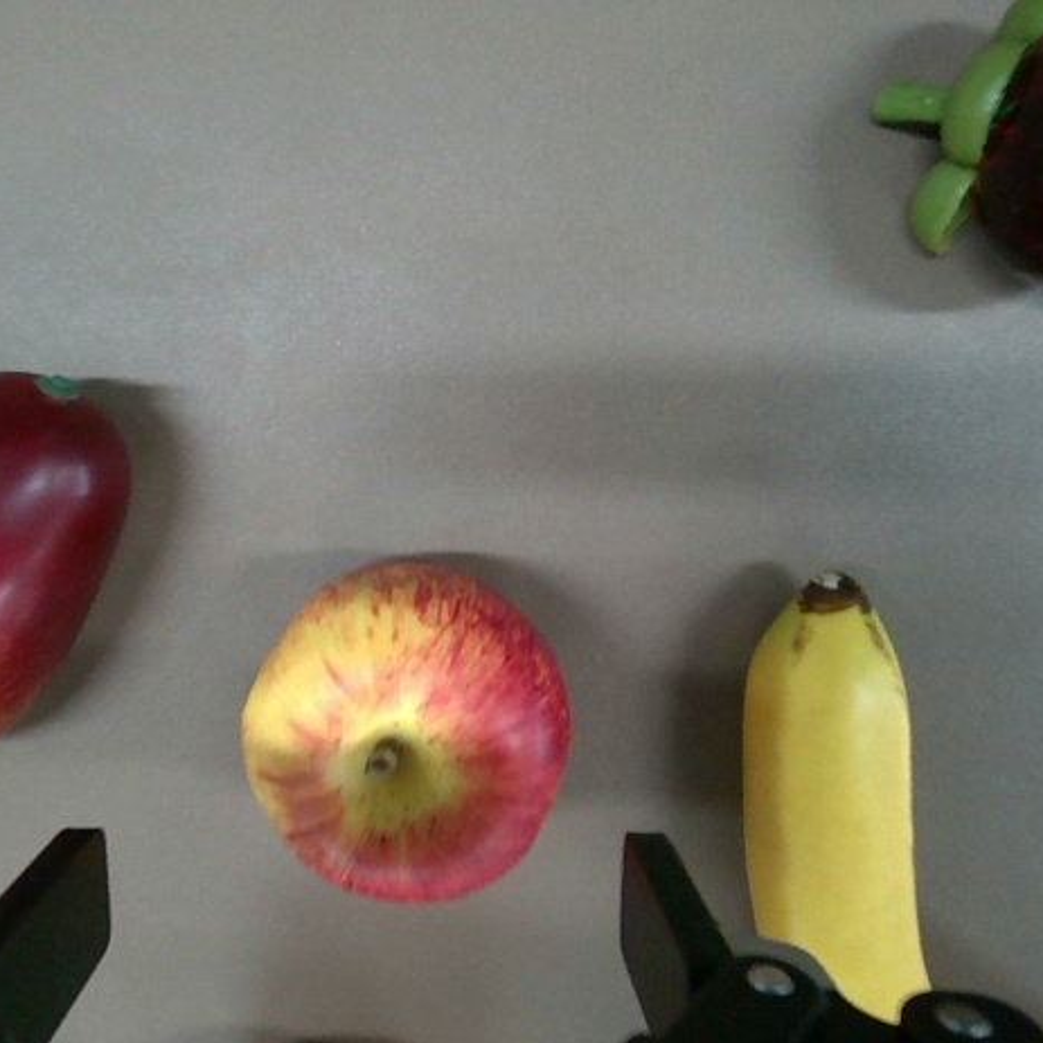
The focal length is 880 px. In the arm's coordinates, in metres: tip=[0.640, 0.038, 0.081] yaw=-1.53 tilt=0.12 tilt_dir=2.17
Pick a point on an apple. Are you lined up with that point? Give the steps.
Apple: pixel (404, 719)
Going straight down, the gripper lands at: (379, 831)
Gap right in the picture ≈ 0.006 m
Gap up in the picture ≈ 0.025 m
Picture right, in the arm's axes = (cos(yaw), sin(yaw)) = (cos(-1.53), sin(-1.53)) = (0.041, -0.999)
Picture up, in the arm's axes = (-sin(yaw), cos(yaw)) = (0.999, 0.041)
Move = gap right × picture right + gap up × picture up = 0.006 × (0.041, -0.999) + 0.025 × (0.999, 0.041) = (0.025, -0.005) m
New position = tip + move = (0.640, 0.038) + (0.025, -0.005) = (0.665, 0.033) m
Length of the move = √(0.025² + (-0.005)²) = 0.025 m
Lined up (within 0.02 m)? 0.025 ≥ 0.02, so no
